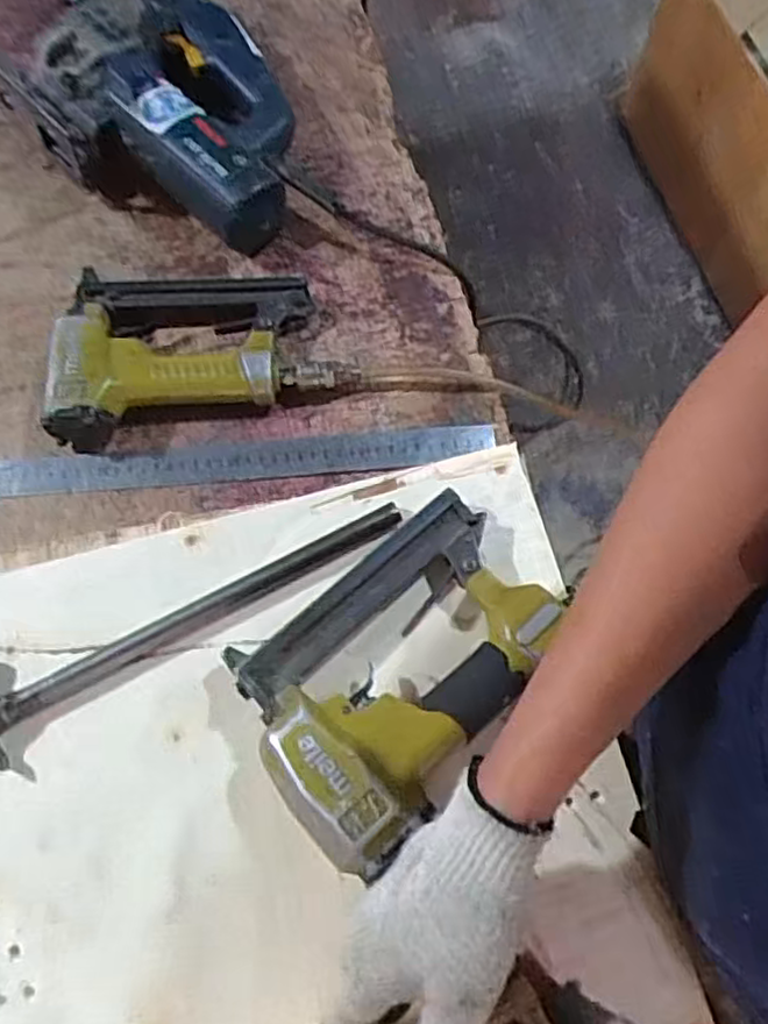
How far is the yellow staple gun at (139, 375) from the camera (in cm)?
61.4
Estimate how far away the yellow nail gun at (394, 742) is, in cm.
49.5
